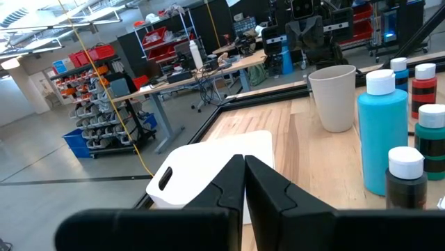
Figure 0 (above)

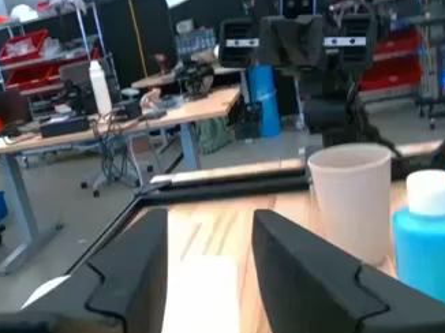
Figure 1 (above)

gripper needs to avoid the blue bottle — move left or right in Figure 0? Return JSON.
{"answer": "left"}
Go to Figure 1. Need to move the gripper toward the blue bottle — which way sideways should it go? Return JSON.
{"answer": "right"}
